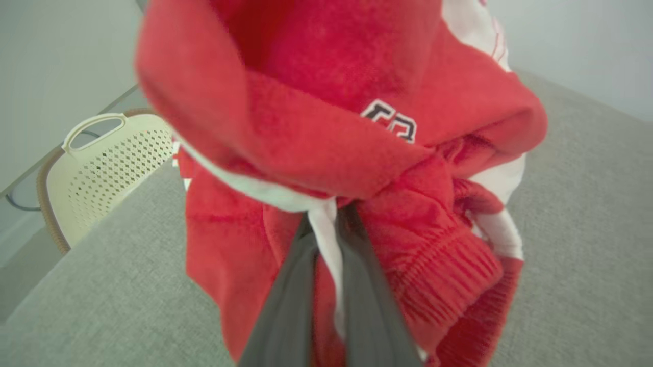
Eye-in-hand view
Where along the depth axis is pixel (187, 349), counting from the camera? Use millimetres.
Maybe 109 mm.

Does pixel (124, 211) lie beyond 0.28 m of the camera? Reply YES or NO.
NO

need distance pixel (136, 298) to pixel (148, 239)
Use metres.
Looks like 0.032 m.

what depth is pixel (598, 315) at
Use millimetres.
111 mm or so.

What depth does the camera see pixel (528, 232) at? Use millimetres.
About 133 mm.

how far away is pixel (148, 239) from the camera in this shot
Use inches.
About 5.3 in from the camera.

